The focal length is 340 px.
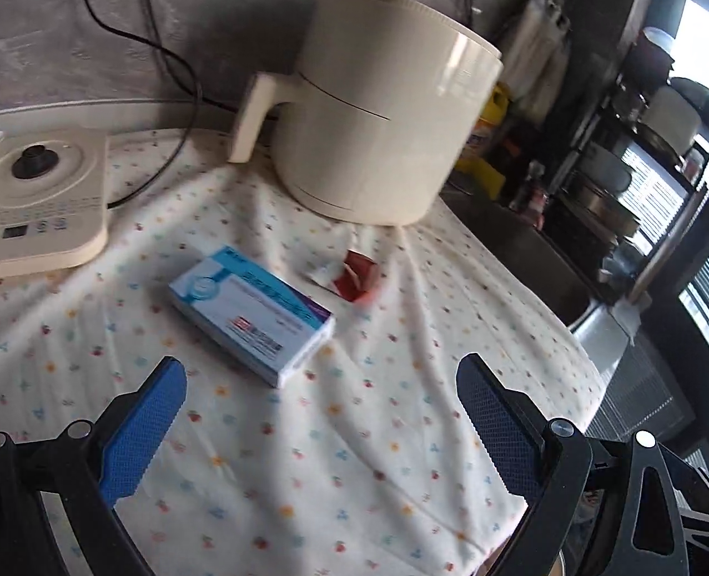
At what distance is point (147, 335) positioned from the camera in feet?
0.67

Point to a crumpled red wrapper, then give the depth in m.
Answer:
(357, 283), 0.309 m

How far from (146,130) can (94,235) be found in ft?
0.82

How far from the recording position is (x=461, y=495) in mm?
209

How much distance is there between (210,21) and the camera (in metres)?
0.31

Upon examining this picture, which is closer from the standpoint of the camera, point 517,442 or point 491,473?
point 517,442

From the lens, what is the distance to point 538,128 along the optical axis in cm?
68.6

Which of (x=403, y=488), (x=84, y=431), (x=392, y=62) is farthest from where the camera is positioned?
(x=392, y=62)

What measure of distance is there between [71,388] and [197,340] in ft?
0.32

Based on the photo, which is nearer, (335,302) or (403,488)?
(403,488)

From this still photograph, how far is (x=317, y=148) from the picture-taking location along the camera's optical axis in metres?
0.33

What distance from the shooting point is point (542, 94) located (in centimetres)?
60.8

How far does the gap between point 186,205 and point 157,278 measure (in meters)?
0.10

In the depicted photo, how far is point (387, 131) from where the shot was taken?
30.6cm

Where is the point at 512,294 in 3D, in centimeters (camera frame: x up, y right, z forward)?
(-1.1, 21.0, 42.1)

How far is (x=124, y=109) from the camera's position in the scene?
1.079 feet

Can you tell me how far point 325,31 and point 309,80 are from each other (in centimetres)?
5.7

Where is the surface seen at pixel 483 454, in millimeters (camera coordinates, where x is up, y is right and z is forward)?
(-136, 107, 241)
